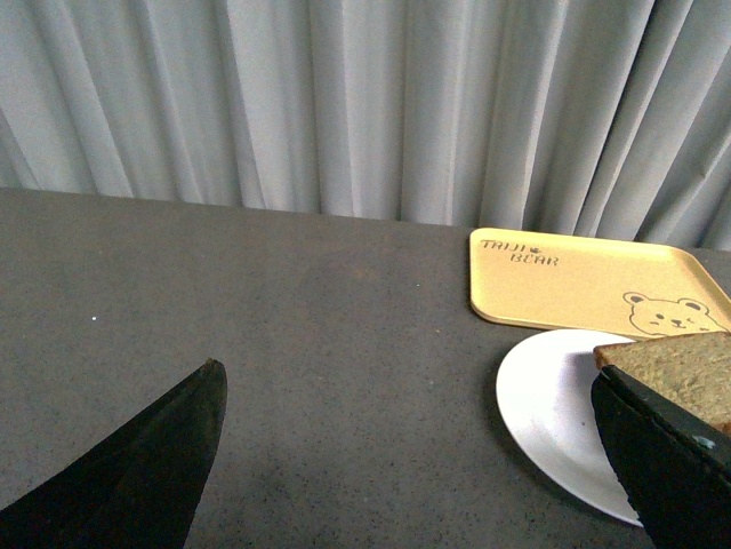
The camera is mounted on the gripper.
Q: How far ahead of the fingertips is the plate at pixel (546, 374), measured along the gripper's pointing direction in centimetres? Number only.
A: 24.5
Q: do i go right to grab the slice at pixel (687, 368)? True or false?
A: true
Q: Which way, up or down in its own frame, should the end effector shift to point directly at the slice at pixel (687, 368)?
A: down
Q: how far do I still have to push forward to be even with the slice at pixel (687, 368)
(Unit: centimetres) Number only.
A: 19.7
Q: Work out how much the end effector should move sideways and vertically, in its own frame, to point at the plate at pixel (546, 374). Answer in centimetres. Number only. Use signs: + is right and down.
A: 16.0, 21.7
